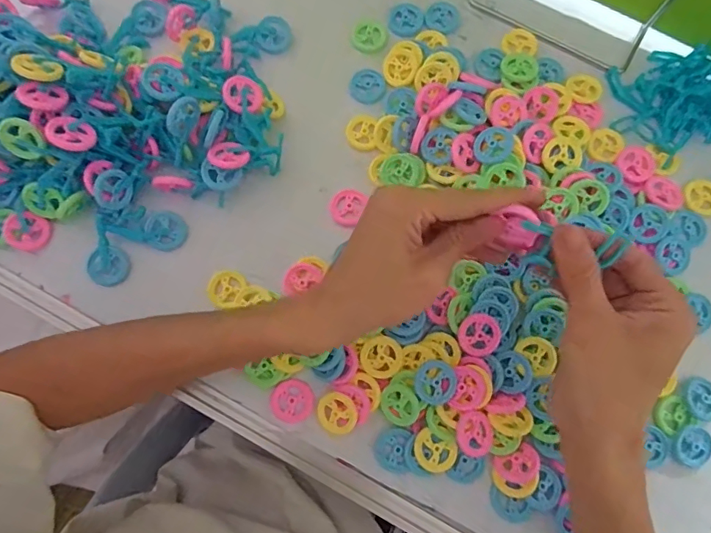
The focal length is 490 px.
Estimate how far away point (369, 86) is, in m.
0.404
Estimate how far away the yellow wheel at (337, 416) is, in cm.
34.7
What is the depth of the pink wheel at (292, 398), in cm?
35.1
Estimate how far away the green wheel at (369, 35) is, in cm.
41.9
